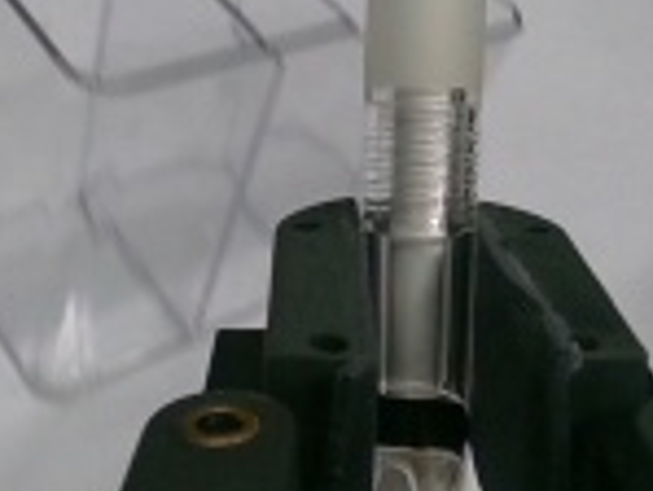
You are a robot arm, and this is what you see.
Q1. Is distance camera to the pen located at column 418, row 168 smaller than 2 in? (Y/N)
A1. N

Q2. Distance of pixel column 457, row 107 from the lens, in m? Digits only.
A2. 0.120

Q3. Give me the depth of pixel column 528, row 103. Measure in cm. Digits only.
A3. 37.2

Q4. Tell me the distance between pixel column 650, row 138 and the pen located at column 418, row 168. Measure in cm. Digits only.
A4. 29.3

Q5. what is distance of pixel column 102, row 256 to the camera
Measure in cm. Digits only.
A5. 20.1

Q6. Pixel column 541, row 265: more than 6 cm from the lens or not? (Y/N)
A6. Y

